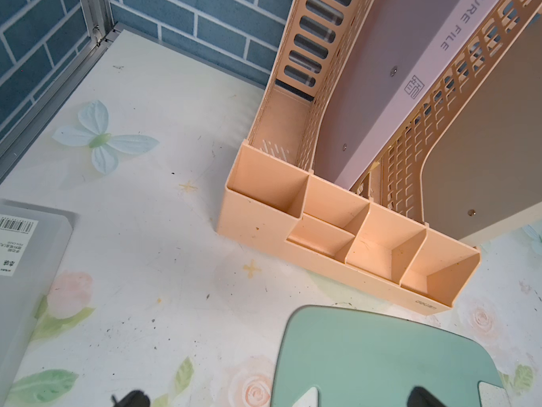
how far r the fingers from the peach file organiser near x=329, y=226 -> 0.242 m
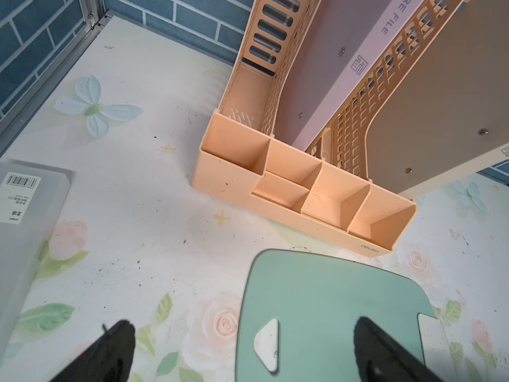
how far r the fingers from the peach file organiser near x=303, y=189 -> 0.250 m
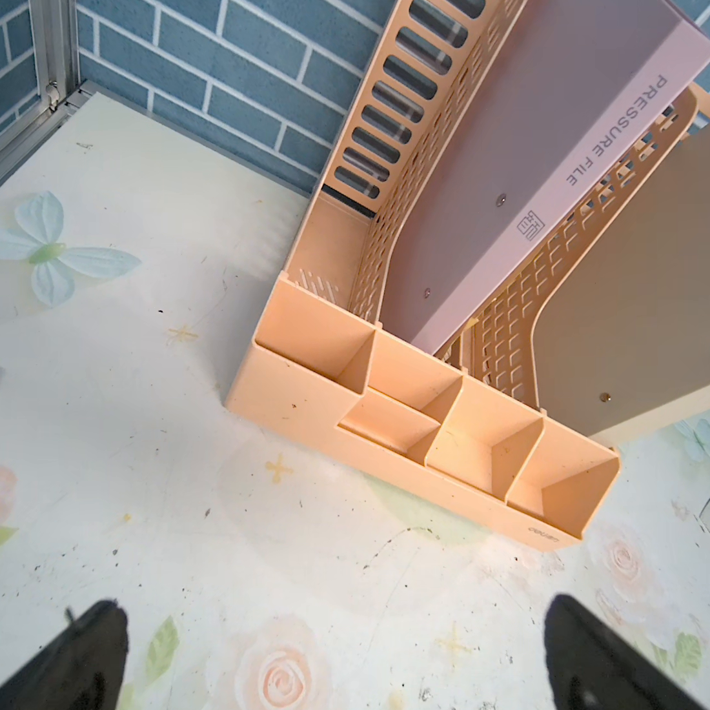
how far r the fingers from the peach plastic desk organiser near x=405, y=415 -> 0.258 m
